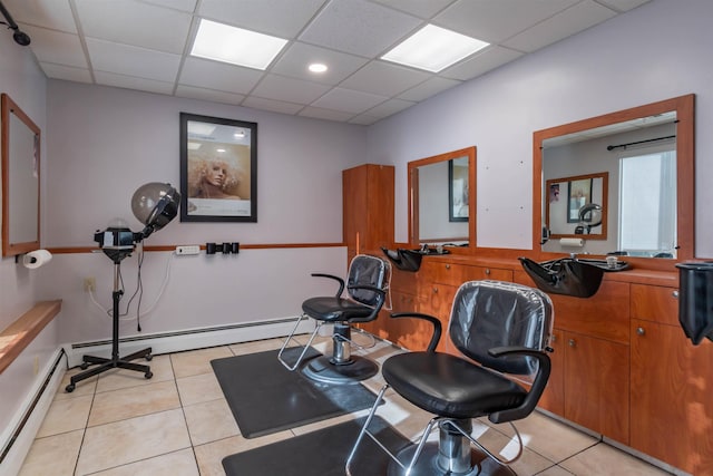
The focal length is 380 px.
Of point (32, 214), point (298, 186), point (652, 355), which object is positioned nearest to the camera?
point (652, 355)

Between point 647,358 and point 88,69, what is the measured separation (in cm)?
439

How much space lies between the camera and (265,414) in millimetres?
2557

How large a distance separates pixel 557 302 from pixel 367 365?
5.55ft

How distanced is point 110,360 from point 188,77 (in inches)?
98.6

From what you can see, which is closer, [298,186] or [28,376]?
[28,376]

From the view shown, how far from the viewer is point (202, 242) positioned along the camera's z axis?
3982 mm

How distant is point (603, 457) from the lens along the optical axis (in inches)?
82.6

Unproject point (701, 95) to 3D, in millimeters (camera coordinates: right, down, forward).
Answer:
(1866, -772, 2066)

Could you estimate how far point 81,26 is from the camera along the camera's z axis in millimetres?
2479

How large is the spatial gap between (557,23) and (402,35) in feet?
3.27

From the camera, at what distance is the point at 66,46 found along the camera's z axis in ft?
8.97

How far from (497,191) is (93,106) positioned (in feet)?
12.1

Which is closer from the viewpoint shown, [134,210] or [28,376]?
[28,376]

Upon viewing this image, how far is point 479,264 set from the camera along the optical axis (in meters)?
2.89

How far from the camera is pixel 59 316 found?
338 centimetres

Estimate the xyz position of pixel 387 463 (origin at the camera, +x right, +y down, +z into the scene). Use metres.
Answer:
(0.16, 1.20, 2.03)

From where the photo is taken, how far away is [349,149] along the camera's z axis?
4863 mm

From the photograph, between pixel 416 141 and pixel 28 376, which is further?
pixel 416 141

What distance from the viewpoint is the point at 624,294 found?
6.85 ft

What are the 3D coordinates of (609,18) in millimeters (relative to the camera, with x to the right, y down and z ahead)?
(1596, -1382, 2404)

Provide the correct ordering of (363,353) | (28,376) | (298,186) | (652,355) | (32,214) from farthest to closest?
1. (298,186)
2. (363,353)
3. (32,214)
4. (28,376)
5. (652,355)

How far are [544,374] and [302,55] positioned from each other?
265 cm
